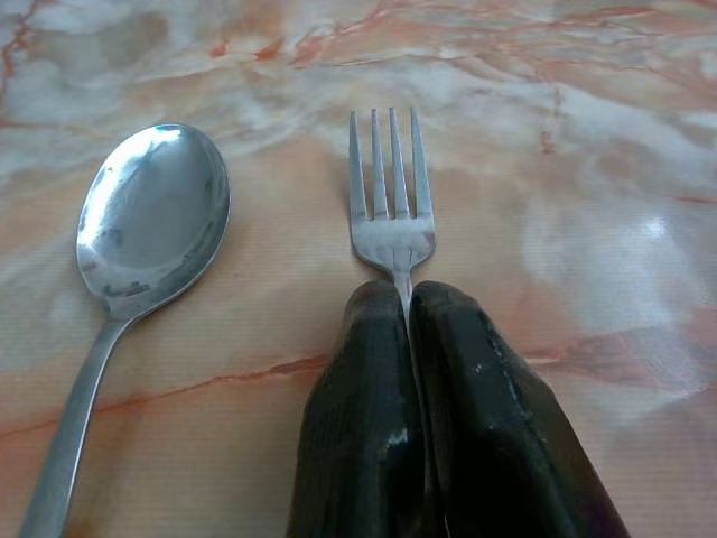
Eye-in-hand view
1. what is distance of the fork at pixel (392, 237) to the camera
Tell me briefly.
I'd say 122 millimeters.
2. what is distance of the spoon at pixel (145, 246) to the camera
Tell me briefly.
I'd say 110 millimeters.
3. what is distance of the spot at (322, 267) to the camera
Tell me briefly.
I'd say 118 millimeters.
4. what is distance of the spot at (475, 313) to the camera
Tell me briefly.
I'd say 86 millimeters.
5. what is distance of the spot at (236, 221) to the camera
Tell me briefly.
I'd say 130 millimeters.
